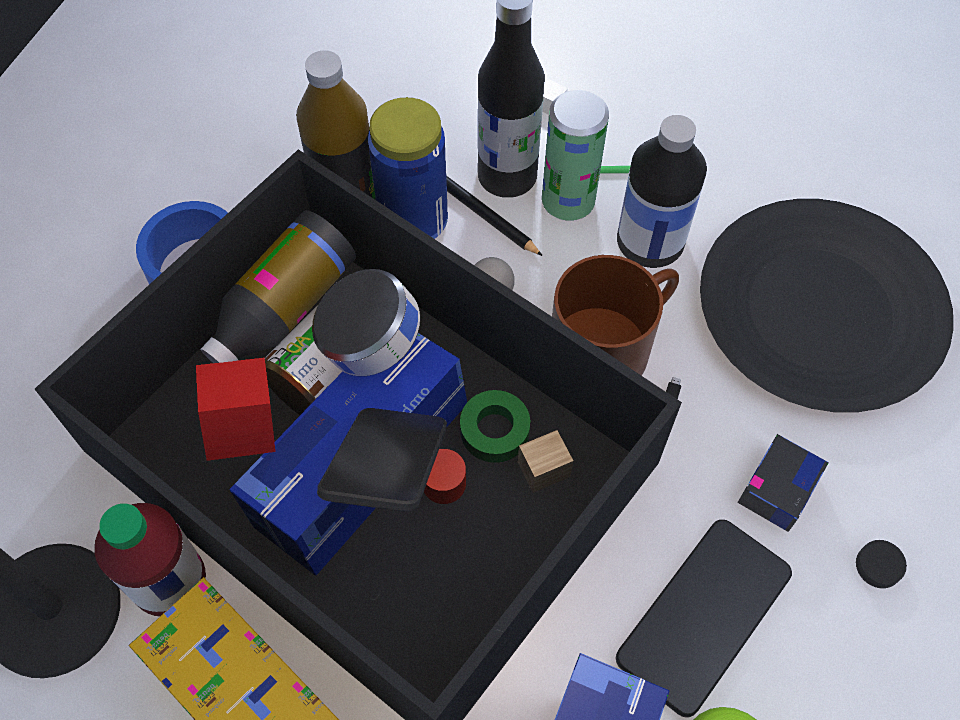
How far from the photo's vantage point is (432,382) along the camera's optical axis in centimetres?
88.0

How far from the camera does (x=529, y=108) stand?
96.5 centimetres

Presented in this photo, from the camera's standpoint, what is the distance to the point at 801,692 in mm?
845

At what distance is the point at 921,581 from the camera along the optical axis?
0.888 meters

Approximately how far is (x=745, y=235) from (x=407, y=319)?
369mm

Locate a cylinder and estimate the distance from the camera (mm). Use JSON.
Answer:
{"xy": [446, 478], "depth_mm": 893}

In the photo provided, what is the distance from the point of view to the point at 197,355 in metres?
0.983

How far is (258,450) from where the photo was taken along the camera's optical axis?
2.797ft

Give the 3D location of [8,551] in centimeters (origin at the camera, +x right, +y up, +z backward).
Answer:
(-39.2, -15.9, -89.7)

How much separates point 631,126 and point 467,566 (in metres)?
0.498

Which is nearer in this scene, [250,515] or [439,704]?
[439,704]

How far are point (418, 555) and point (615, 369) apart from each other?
0.225m

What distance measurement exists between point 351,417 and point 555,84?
448 mm

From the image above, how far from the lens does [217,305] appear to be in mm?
969

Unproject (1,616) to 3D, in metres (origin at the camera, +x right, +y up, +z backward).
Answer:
(-0.380, -0.204, -0.857)

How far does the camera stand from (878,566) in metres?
0.881

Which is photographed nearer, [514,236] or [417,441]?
[417,441]

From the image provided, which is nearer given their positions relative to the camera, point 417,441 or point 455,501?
point 417,441

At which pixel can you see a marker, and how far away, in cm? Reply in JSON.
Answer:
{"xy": [491, 216], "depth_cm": 104.7}
